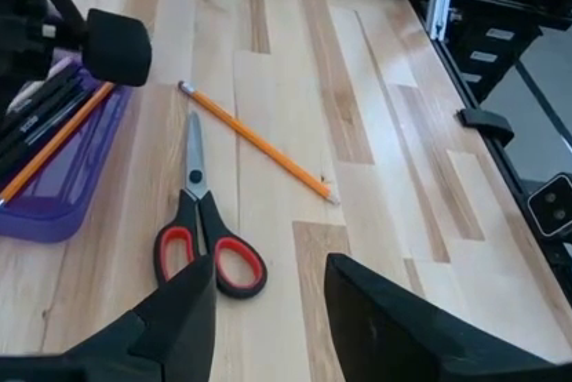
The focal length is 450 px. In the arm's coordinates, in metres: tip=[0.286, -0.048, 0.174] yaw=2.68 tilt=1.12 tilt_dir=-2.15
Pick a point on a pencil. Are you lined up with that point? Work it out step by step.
Pencil: pixel (199, 97)
Going straight down, the gripper lands: below the image
Offset right in the image ≈ -0.011 m
Offset up in the image ≈ 0.295 m
Image right, in the arm's axes = (cos(yaw), sin(yaw)) = (cos(2.68), sin(2.68)) = (-0.895, 0.445)
Image up, in the arm's axes = (-sin(yaw), cos(yaw)) = (-0.445, -0.895)
Move = offset right × image right + offset up × image up = -0.011 × (-0.895, 0.445) + 0.295 × (-0.445, -0.895) = (-0.121, -0.269) m
Goal = tip + move = (0.286, -0.048) + (-0.121, -0.269) = (0.165, -0.317) m
Length of the move = √((-0.121)² + (-0.269)²) = 0.295 m
Lined up (within 0.02 m)? 0.295 ≥ 0.02, so no
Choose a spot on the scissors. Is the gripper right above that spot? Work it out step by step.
Scissors: pixel (196, 197)
Going straight down, the gripper lands: below the image
Offset right in the image ≈ -0.004 m
Offset up in the image ≈ 0.174 m
Image right, in the arm's axes = (cos(yaw), sin(yaw)) = (cos(2.68), sin(2.68)) = (-0.895, 0.445)
Image up, in the arm's axes = (-sin(yaw), cos(yaw)) = (-0.445, -0.895)
Move = offset right × image right + offset up × image up = -0.004 × (-0.895, 0.445) + 0.174 × (-0.445, -0.895) = (-0.074, -0.158) m
Goal = tip + move = (0.286, -0.048) + (-0.074, -0.158) = (0.212, -0.206) m
Length of the move = √((-0.074)² + (-0.158)²) = 0.174 m
Lined up (within 0.02 m)? 0.174 ≥ 0.02, so no
